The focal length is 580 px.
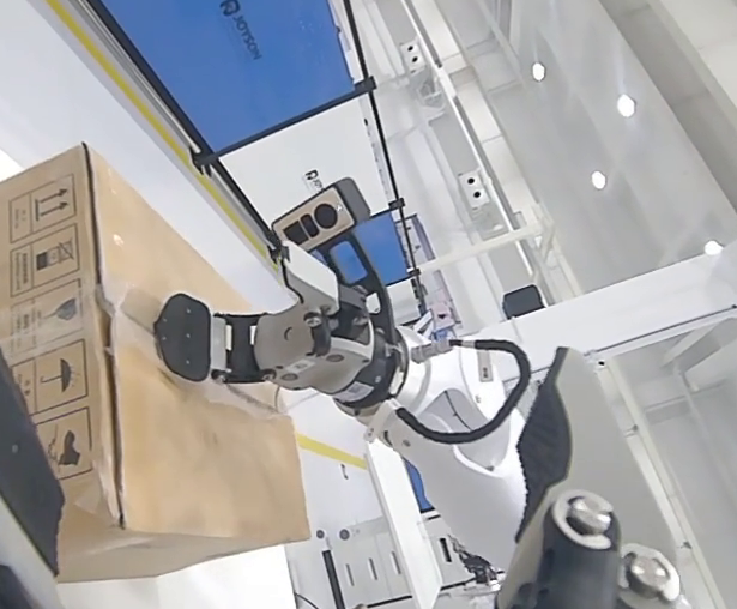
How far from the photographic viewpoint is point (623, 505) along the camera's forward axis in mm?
96

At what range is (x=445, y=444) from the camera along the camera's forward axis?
1.358 ft

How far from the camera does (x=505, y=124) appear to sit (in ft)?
23.725

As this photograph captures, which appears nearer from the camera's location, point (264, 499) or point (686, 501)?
point (264, 499)

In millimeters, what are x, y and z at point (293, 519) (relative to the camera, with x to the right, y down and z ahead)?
(-65, 192, 498)

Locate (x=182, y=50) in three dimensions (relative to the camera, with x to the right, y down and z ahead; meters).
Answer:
(-0.866, -1.203, 2.618)

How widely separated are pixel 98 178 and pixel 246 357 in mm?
149

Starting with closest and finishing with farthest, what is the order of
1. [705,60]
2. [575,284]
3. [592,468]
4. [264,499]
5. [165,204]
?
[592,468] < [264,499] < [165,204] < [705,60] < [575,284]

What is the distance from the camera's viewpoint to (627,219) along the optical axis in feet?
22.146

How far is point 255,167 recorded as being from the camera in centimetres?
352.0

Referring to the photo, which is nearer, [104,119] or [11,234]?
[11,234]

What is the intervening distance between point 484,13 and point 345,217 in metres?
7.865

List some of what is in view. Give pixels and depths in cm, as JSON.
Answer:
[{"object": "box", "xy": [200, 460], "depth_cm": 35.9}]

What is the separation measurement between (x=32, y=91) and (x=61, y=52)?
0.382 meters

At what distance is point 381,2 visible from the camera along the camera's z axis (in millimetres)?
6657

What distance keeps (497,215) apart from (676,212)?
5.771 ft

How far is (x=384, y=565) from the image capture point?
2.866 m

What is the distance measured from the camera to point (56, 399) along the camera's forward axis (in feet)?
0.907
